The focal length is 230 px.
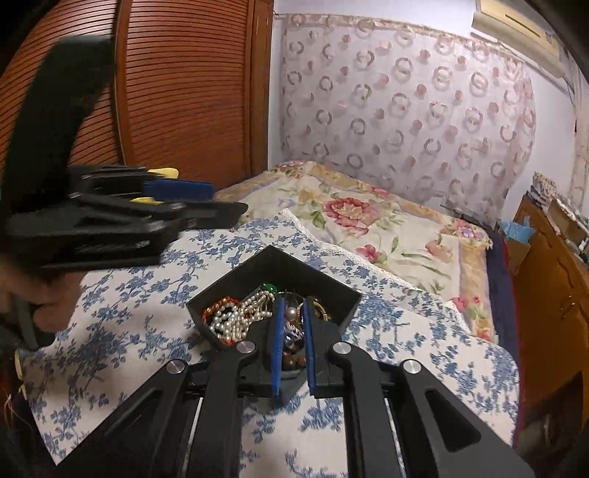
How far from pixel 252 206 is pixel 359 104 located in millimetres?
1409

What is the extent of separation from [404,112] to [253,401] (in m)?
1.990

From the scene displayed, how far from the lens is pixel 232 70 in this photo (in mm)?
843

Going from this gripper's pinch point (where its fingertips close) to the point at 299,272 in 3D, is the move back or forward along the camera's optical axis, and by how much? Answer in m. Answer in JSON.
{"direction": "forward", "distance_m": 0.134}

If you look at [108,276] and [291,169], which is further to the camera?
[291,169]

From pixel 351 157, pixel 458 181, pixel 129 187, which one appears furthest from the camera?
pixel 351 157

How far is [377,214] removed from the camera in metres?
1.035

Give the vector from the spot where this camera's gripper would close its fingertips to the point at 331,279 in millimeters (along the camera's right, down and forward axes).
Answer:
(40, -3, 110)

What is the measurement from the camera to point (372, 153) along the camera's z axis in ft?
5.779

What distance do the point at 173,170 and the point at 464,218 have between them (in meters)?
2.048

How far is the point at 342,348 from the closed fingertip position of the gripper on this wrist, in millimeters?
58

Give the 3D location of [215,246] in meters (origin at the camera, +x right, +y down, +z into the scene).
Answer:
(-0.129, -0.003, 0.364)

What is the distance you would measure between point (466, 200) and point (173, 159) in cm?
211.3

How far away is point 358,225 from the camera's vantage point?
3.111ft

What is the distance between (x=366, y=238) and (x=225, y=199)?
626 millimetres

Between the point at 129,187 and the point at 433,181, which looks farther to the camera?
the point at 433,181

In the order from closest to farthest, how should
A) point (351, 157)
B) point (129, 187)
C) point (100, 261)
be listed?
1. point (100, 261)
2. point (129, 187)
3. point (351, 157)

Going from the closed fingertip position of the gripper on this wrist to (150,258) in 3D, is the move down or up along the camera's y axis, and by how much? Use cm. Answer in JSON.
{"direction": "up", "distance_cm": 3.2}

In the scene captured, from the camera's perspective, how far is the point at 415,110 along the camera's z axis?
1366 millimetres

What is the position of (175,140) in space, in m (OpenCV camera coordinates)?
(-0.498, -0.456, 0.787)

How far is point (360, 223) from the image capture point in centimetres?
96.7

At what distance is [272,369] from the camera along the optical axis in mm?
68

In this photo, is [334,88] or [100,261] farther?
[334,88]

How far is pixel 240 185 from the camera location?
1.108m

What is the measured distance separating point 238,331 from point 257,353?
6.74 inches

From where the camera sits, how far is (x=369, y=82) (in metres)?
1.412

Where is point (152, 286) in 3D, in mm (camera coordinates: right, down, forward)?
(-208, 57, 285)
